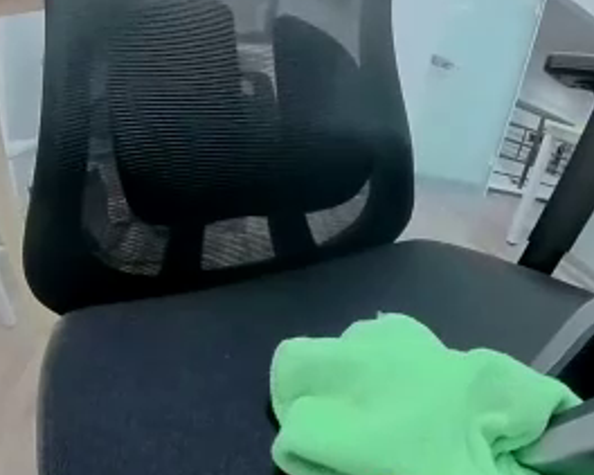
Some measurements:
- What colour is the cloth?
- The cloth is bright green.
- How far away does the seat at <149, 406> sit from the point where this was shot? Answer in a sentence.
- The camera sees the seat at <149, 406> at a depth of 0.168 meters.
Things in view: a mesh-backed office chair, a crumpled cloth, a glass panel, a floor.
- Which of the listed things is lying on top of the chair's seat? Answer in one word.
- Cloth
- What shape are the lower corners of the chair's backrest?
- The lower corners of the backrest are rounded.
